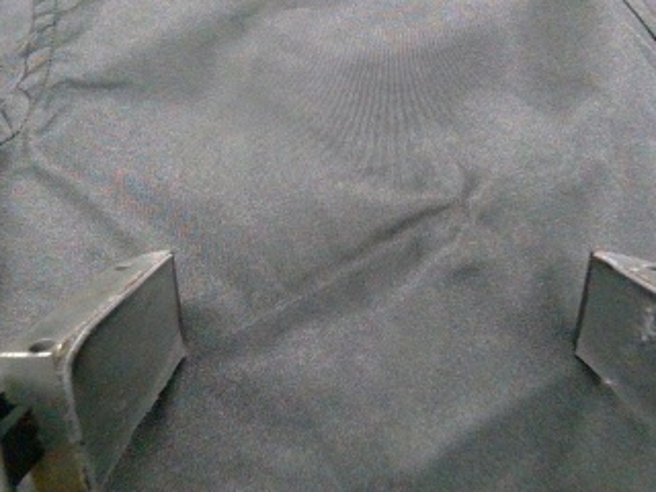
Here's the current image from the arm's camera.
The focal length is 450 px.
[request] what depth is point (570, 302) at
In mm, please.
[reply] 97
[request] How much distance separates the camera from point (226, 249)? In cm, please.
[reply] 11
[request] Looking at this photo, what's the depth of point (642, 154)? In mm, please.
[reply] 109
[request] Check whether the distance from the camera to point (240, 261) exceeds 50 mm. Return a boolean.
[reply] True
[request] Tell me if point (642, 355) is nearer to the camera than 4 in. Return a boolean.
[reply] True
